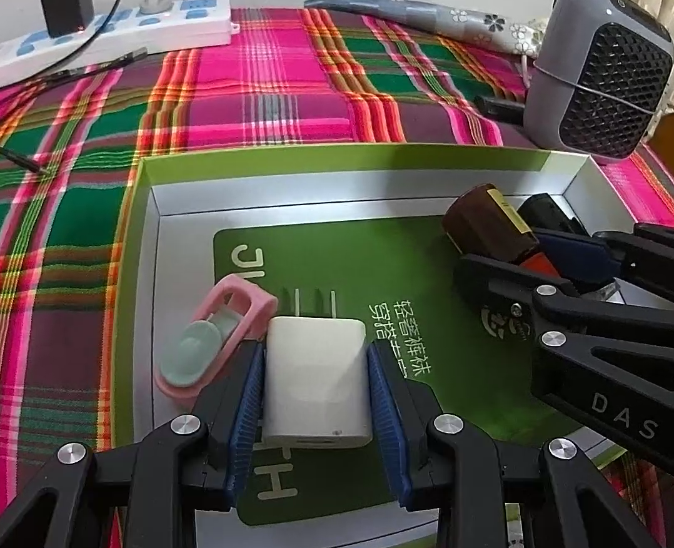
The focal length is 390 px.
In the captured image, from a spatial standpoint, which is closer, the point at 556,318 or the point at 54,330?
the point at 556,318

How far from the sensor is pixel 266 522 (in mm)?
101

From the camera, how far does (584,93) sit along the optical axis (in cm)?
18.9

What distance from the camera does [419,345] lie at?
0.471ft

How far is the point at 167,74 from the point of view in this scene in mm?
233

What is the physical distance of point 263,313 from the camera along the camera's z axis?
0.122 metres

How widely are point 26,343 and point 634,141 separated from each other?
39.3 cm

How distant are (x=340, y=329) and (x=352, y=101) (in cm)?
16.0

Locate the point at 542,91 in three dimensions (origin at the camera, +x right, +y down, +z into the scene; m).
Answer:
(0.138, -0.117, 0.208)

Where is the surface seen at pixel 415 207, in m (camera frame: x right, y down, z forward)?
(0.038, -0.032, 0.183)

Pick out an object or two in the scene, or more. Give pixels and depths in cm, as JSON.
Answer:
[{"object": "shallow green-rimmed box", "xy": [363, 155], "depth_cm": 15.7}, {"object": "white power strip", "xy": [106, 42], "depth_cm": 23.0}, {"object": "white plug adapter", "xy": [316, 390], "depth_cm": 10.8}, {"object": "grey fan heater", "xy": [604, 77], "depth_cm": 17.9}]

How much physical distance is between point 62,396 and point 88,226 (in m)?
0.081

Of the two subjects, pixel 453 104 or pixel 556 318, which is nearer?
pixel 556 318

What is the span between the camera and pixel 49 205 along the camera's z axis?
154 mm

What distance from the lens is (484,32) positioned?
0.324m

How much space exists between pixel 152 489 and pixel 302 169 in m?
0.131

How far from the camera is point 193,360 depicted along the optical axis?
10.6 cm
